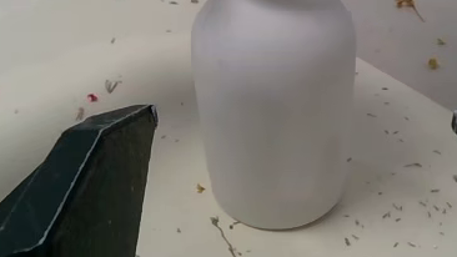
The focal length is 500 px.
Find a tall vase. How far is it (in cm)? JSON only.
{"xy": [275, 44], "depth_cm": 19.9}
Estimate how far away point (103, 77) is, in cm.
36.3
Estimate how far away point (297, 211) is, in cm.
24.3
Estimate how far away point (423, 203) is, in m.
0.271
